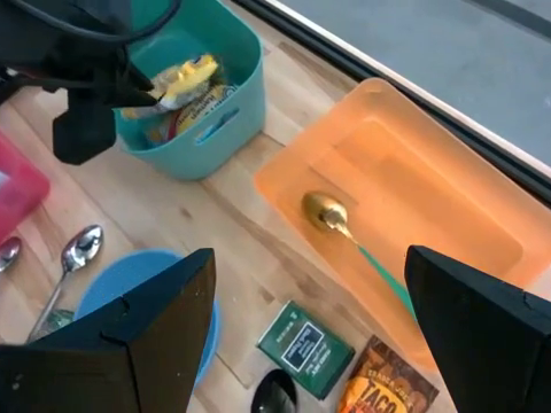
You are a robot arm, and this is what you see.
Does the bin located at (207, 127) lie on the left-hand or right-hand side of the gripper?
left
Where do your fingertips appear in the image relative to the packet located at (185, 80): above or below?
below
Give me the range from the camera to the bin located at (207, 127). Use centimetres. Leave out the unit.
38.3
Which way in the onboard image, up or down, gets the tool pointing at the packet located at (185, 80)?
up
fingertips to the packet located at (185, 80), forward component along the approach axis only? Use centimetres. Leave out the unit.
35.2
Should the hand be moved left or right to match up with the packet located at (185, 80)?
left
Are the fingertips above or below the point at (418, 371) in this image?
above
